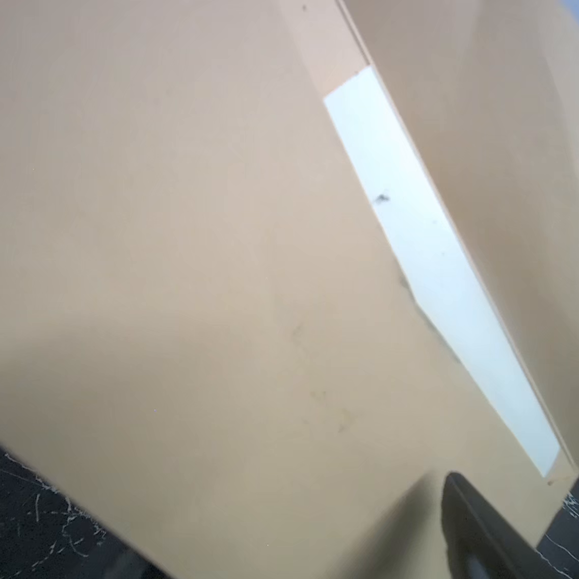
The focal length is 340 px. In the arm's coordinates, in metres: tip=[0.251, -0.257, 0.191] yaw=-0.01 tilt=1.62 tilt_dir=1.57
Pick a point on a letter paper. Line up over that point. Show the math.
Letter paper: at (433, 266)
Going straight down, the gripper lands at: (316, 491)
Error right in the picture ≈ 0.017 m
Error up in the picture ≈ 0.020 m
Picture right, in the arm's axes = (cos(yaw), sin(yaw)) = (cos(-0.01), sin(-0.01)) = (1.000, -0.010)
Picture up, in the arm's axes = (-sin(yaw), cos(yaw)) = (0.010, 1.000)
Move = error right * picture right + error up * picture up = 0.017 * (1.000, -0.010) + 0.020 * (0.010, 1.000) = (0.017, 0.020) m
New position = tip + move = (0.251, -0.257) + (0.017, 0.020) = (0.268, -0.237) m
Distance to move = sqrt(0.017^2 + 0.020^2) = 0.026 m
Lined up before the move (within 0.02 m)? 0.026 >= 0.02, so no
